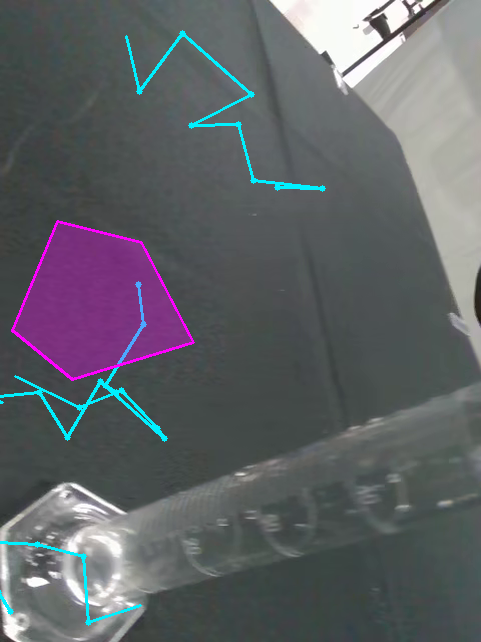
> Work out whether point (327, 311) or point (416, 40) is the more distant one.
point (416, 40)
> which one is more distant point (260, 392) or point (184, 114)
point (184, 114)
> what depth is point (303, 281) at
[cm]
47.5 cm
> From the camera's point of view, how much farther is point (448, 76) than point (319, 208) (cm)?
134.5 cm
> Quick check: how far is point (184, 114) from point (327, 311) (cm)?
18.3 cm
